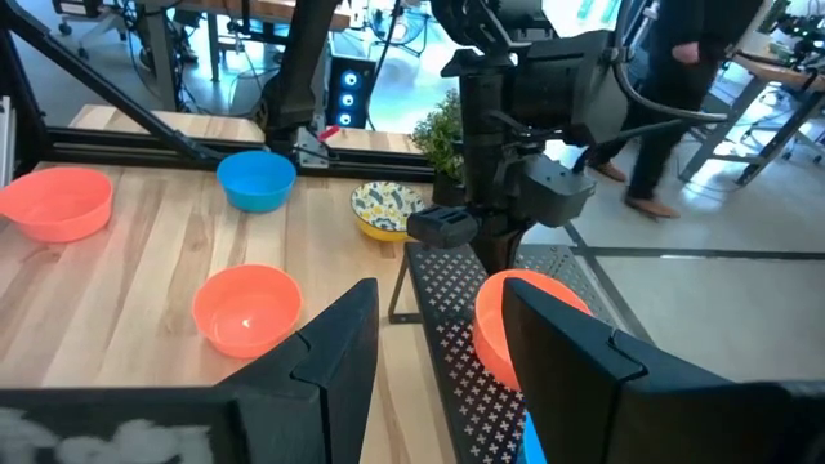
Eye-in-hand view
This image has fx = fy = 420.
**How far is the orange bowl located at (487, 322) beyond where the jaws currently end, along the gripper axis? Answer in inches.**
8.5 in.

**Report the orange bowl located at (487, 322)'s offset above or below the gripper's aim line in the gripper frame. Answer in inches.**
Go 5.8 in down.

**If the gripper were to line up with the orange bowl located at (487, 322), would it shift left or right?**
The orange bowl located at (487, 322)? right.

